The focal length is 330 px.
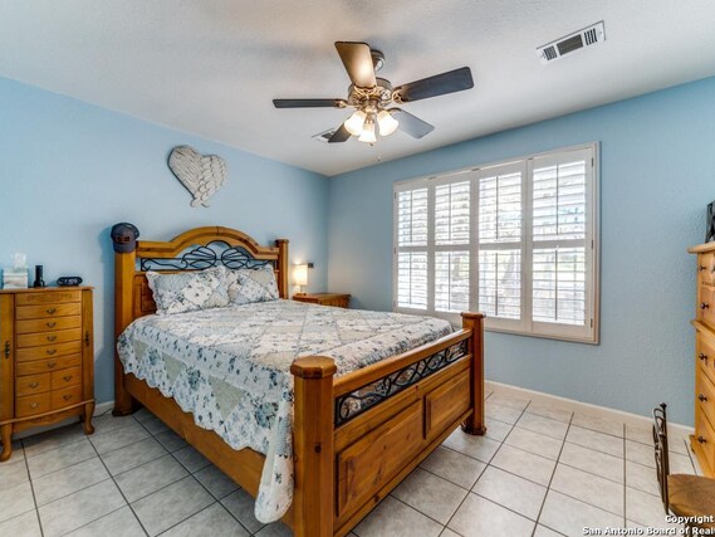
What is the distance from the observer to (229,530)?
5.32 feet

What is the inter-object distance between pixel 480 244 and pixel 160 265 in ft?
11.0

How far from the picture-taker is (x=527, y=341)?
331 centimetres

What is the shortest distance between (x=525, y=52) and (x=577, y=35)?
0.88 feet

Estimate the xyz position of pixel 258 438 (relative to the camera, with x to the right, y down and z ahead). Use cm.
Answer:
(-46, 78, 148)

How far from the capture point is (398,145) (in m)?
3.80

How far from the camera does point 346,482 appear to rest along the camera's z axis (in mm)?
1446

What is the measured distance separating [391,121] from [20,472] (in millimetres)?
3310

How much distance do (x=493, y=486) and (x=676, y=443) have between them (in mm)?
1645

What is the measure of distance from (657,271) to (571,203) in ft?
2.74

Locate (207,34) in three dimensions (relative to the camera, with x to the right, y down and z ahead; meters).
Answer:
(-0.92, -1.43, 1.94)

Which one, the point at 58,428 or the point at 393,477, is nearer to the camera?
the point at 393,477

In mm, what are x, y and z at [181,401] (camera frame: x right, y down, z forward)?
(-1121, 845, 2012)

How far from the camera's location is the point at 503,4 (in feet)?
5.80

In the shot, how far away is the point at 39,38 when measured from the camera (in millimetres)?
1946

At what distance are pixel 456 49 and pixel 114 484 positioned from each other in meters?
3.45

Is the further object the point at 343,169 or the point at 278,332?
the point at 343,169

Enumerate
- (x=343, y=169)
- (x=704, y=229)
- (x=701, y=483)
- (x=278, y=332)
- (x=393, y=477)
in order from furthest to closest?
(x=343, y=169) > (x=704, y=229) > (x=278, y=332) > (x=393, y=477) > (x=701, y=483)

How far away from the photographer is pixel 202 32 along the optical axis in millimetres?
1920

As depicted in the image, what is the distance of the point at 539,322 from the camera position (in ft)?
10.5

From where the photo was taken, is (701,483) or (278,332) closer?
(701,483)

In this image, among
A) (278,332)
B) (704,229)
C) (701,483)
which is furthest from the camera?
(704,229)

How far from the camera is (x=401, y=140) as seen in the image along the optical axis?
11.9ft
